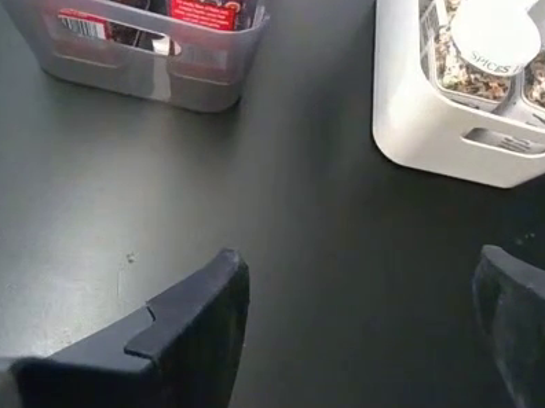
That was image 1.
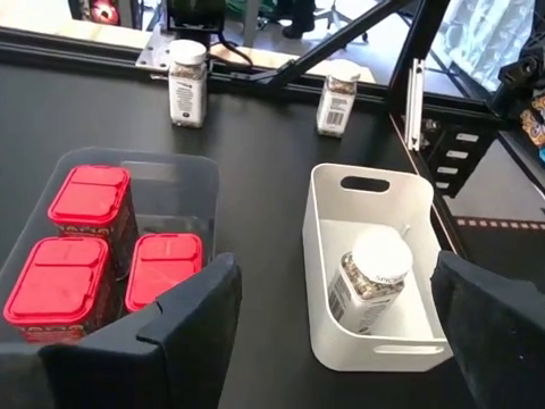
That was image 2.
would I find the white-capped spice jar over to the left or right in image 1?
right
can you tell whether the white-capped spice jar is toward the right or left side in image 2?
left
